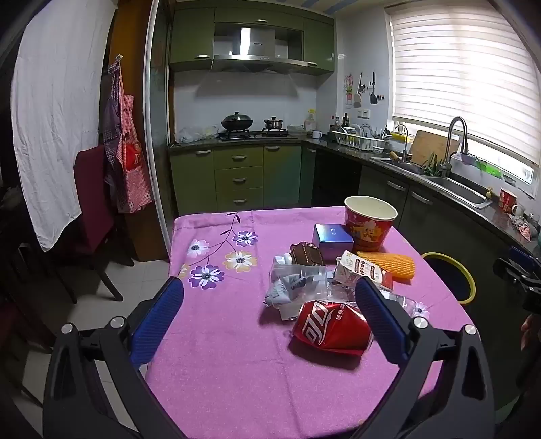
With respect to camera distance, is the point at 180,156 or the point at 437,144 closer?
the point at 437,144

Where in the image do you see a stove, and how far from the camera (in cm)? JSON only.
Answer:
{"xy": [252, 133], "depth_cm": 199.0}

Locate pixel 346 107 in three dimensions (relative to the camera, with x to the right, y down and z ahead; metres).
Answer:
(0.855, -1.246, 1.925)

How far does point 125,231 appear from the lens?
1369 millimetres

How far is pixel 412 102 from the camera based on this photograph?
47.63 inches

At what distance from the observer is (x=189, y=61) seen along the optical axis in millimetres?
1429

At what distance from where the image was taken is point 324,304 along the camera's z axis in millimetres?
272

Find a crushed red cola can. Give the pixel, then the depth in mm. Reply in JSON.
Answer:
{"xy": [330, 329], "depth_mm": 244}

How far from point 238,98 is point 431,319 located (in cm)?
244.9

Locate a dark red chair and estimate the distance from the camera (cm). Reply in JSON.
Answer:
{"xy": [95, 203], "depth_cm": 90.9}

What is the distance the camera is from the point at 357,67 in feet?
5.163

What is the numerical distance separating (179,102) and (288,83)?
129.4 cm

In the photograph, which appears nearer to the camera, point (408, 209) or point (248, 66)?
point (408, 209)

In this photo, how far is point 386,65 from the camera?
4.075 feet

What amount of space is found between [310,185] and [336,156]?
50.3cm

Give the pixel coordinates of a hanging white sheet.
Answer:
(57,111)

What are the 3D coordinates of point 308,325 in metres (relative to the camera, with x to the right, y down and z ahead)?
(0.054, 0.142, 0.254)

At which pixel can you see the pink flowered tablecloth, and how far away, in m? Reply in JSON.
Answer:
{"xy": [220, 355], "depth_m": 0.253}

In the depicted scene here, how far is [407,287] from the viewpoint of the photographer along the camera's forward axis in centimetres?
35.9

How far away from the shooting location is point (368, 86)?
5.077 ft

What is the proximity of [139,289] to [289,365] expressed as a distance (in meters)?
1.390

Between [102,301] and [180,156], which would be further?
[180,156]
